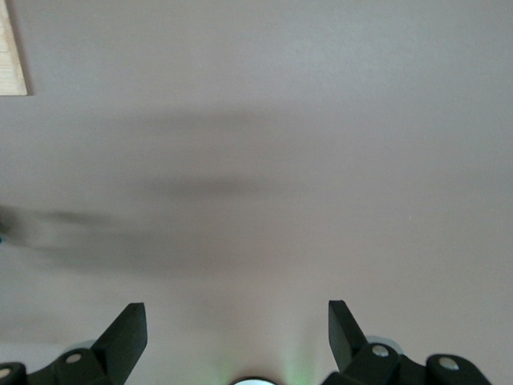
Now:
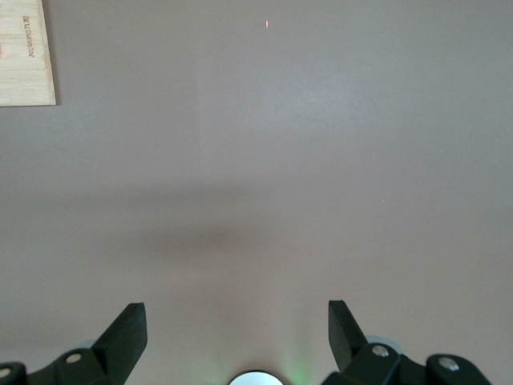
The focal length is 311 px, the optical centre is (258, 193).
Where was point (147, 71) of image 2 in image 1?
[130, 56]
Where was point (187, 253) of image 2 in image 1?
[183, 262]
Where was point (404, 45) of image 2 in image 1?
[458, 25]
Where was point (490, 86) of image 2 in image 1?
out of view
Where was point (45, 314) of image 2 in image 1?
[41, 313]
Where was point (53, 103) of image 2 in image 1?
[23, 93]
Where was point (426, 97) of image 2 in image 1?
[477, 95]
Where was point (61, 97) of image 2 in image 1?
[32, 83]
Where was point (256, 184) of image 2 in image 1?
[261, 193]
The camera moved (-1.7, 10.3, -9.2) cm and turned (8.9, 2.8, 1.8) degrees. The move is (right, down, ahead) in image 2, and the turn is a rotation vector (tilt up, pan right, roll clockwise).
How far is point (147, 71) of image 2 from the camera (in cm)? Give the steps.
Match in image 1: (130, 56)
Lens distortion: small
Corrected for the turn = (130, 56) rotated by (-8.9, -2.8, -1.8) degrees = (116, 112)
Shift in y = 112 - 71 = 41 px
Pixels from centre = 112 - 193 = -81 px
Depth = (focal length * move down - pixels from centre * move ahead) / shift = (311 * 10.3 - (-81) * (-9.2)) / 41 = (3203.3 - 745.2) / 41 = 2458.1 / 41 = 60.0 cm
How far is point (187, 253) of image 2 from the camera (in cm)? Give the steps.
Match in image 1: (183, 262)
Lens distortion: small
Corrected for the turn = (183, 262) rotated by (-8.9, -2.8, -1.8) degrees = (166, 319)
Shift in y = 319 - 253 = 66 px
Pixels from centre = 319 - 193 = 126 px
Depth = (focal length * move down - pixels from centre * move ahead) / shift = (311 * 10.3 - 126 * (-9.2)) / 66 = (3203.3 - (-1159.2)) / 66 = 4362.5 / 66 = 66.1 cm
